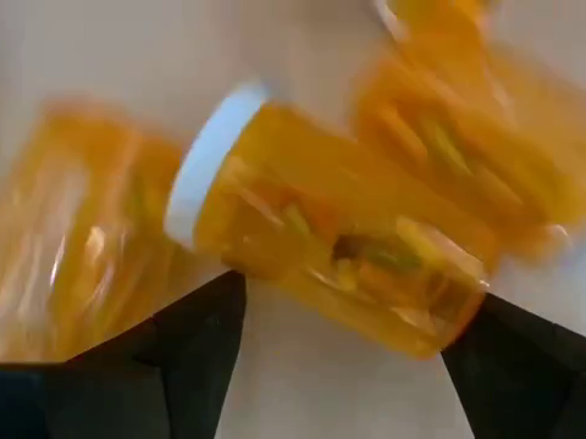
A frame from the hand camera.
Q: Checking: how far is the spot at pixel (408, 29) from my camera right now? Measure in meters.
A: about 0.120 meters
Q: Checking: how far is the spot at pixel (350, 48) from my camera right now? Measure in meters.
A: about 0.121 meters
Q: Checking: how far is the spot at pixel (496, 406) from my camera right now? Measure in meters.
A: about 0.073 meters
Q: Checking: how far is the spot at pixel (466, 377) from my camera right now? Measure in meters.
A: about 0.084 meters
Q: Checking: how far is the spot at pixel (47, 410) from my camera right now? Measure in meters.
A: about 0.038 meters
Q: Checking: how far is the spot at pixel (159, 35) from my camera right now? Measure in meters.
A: about 0.122 meters
